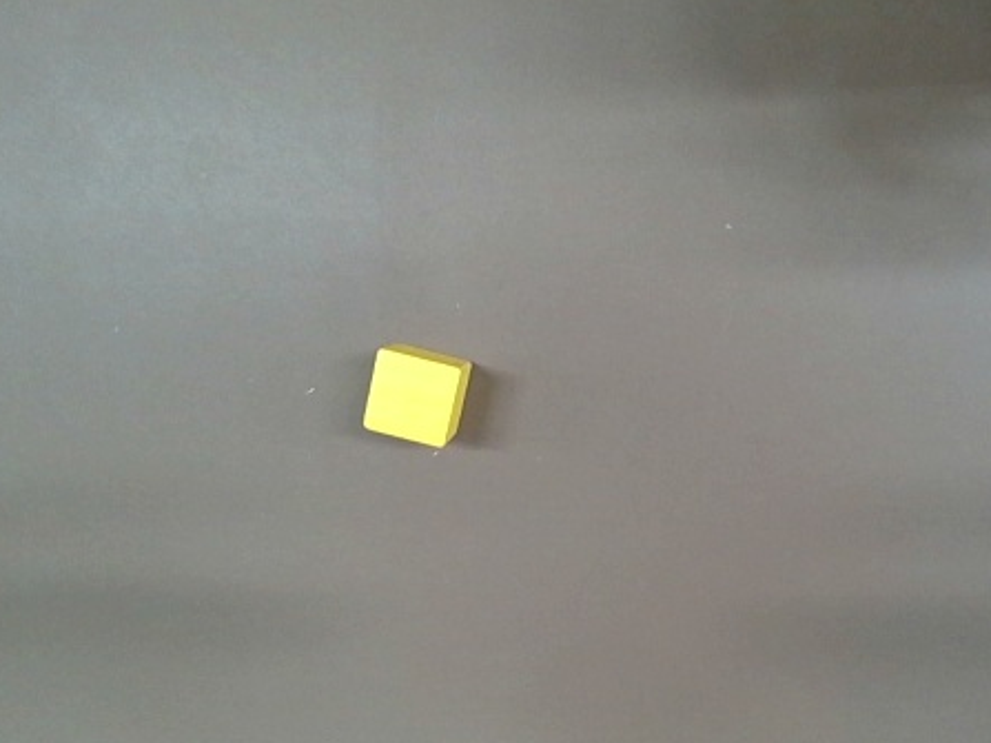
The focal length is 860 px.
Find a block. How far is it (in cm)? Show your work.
Pixel: (417, 395)
Endpoints: (370, 385), (463, 406)
Span in pixels = √((463 - 370)² + (406 - 385)²) = 95 px
True span ≈ 5.5 cm
Distance from the camera = focal length × true span / span in pixels = 860 × 5.5 / 95 = 49.8 cm
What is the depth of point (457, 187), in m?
0.526
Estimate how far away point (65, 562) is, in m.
0.587
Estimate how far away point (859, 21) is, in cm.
49.8
